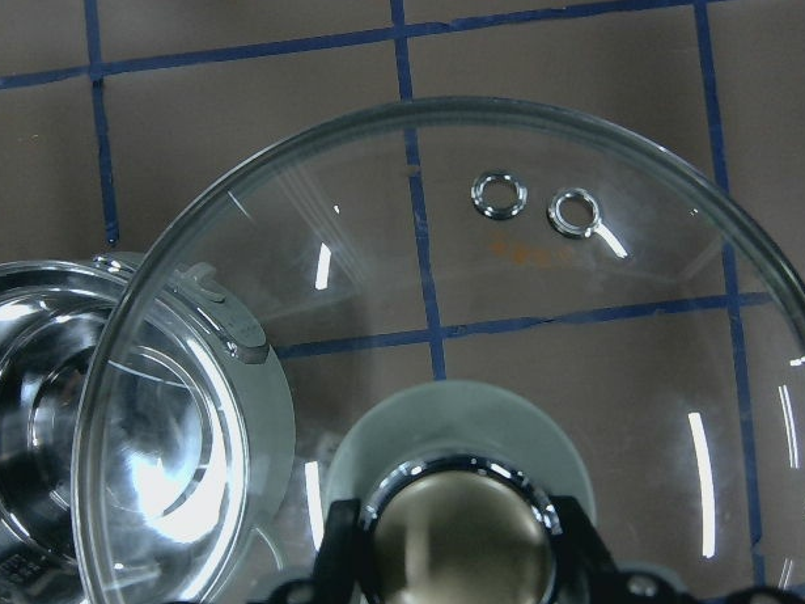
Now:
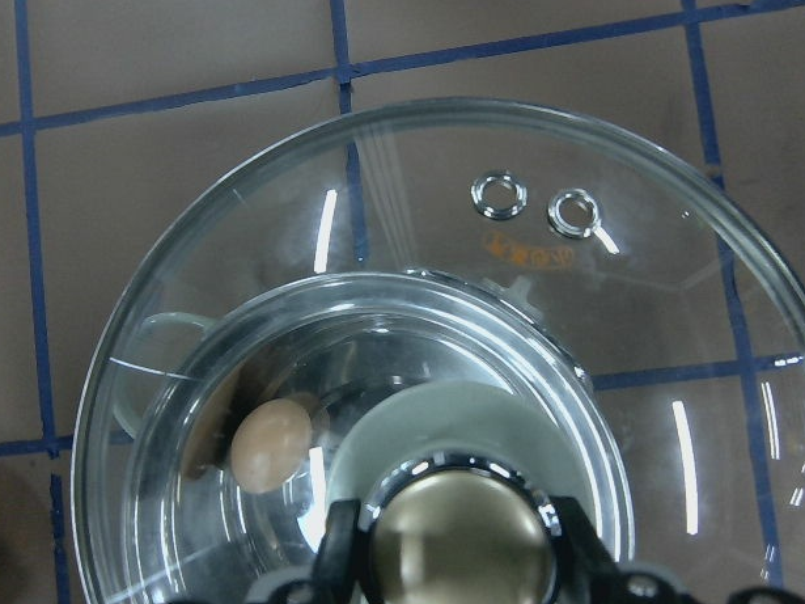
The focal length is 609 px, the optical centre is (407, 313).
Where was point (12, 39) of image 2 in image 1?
out of view
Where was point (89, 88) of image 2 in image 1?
out of view
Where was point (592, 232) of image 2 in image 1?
moved
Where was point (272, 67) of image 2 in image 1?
[31, 63]
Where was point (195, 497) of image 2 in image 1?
out of view
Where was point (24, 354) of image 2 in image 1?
out of view
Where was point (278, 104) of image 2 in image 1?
[36, 97]
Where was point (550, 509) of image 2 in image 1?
moved
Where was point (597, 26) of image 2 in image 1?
[320, 37]
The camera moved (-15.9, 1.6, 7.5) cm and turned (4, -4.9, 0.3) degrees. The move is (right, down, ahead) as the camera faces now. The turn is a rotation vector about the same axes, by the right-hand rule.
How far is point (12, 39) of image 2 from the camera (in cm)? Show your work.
In image 1: out of view, so can't triangulate
Depth ≈ 46.5 cm
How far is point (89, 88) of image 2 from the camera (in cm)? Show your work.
In image 1: out of view, so can't triangulate
Depth ≈ 45.5 cm
